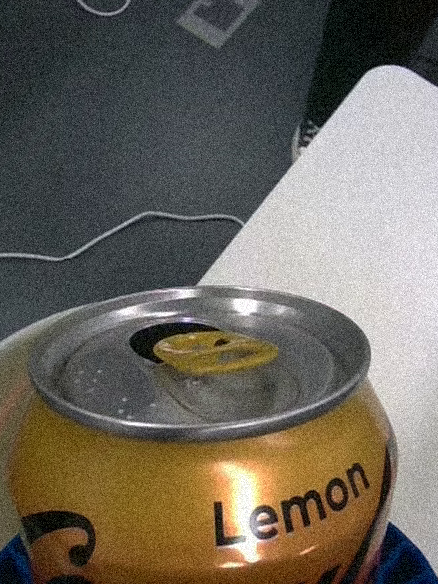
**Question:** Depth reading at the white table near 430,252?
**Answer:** approx. 0.54 m

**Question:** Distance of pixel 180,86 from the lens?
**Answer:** approx. 1.63 m

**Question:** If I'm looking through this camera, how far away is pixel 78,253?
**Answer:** approx. 1.37 m

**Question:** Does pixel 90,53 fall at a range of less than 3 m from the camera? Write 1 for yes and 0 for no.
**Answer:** 1

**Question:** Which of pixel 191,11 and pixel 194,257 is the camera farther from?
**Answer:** pixel 191,11

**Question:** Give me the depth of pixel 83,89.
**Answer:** approx. 1.59 m

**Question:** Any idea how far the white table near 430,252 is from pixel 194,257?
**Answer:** approx. 0.90 m

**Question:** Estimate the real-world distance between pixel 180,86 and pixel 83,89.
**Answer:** approx. 0.28 m

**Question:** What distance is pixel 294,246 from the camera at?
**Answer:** approx. 0.53 m

